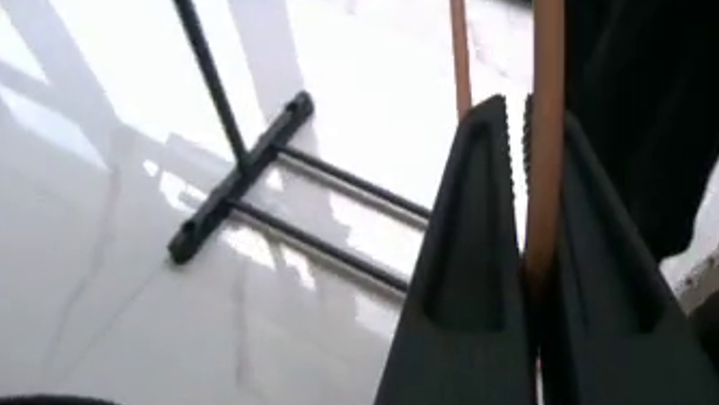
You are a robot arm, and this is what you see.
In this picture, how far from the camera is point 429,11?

About 114.1 centimeters.

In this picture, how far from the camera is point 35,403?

About 95.9 centimeters.

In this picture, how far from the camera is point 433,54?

About 109.9 centimeters.

